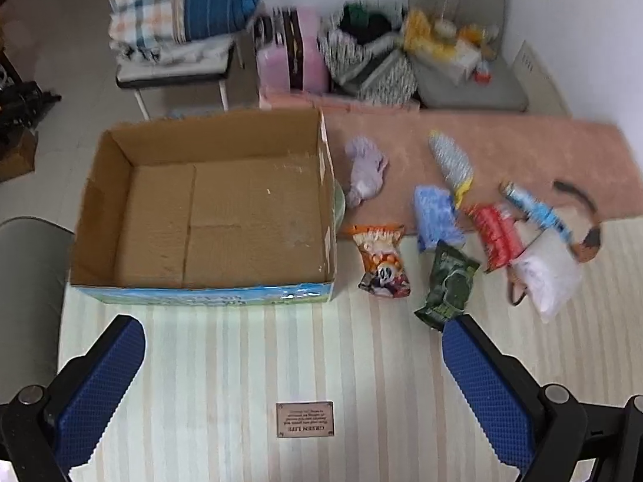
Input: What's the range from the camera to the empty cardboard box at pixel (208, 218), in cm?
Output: It's roughly 54.7 cm from the lens.
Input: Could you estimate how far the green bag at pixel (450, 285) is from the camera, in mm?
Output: That's 449 mm.
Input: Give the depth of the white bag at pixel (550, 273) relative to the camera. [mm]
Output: Roughly 430 mm from the viewpoint.
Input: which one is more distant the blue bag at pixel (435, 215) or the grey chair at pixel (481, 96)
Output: It would be the grey chair.
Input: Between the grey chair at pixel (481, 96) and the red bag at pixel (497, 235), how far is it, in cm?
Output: Approximately 75.1 cm.
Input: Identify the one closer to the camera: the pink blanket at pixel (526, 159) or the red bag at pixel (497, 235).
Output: Closer: the red bag
